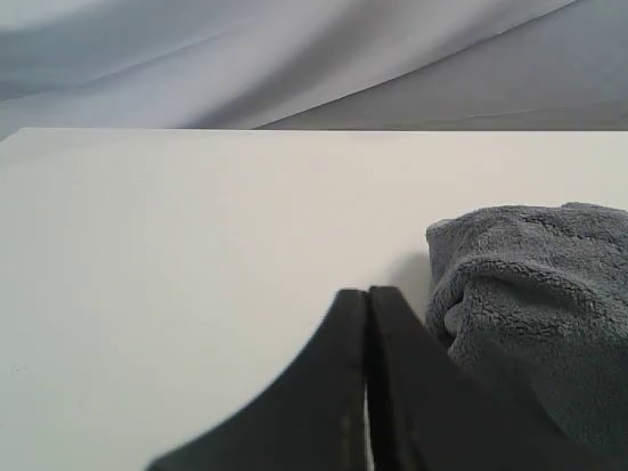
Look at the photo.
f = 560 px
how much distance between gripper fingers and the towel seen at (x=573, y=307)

18.2 centimeters.

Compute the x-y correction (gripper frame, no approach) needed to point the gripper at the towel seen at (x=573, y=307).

Right 9.9 centimeters and down 7.0 centimeters.

